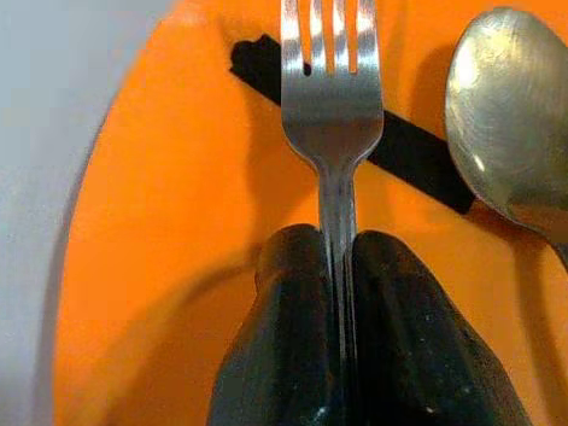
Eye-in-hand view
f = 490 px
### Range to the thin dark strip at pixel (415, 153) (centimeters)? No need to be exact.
In this image, the depth of the thin dark strip at pixel (415, 153) is roughly 12 cm.

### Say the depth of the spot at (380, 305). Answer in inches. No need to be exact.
Relative to the camera, the spot at (380, 305) sits at a depth of 3 in.

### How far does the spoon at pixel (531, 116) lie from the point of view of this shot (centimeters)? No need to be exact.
Relative to the camera, the spoon at pixel (531, 116) sits at a depth of 12 cm.

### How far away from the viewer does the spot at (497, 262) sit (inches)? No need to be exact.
From the lens, the spot at (497, 262) is about 4 in away.

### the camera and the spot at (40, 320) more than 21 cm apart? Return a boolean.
false

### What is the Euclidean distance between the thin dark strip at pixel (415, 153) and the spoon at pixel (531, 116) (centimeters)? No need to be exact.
A straight line from the thin dark strip at pixel (415, 153) to the spoon at pixel (531, 116) would be 3 cm long.

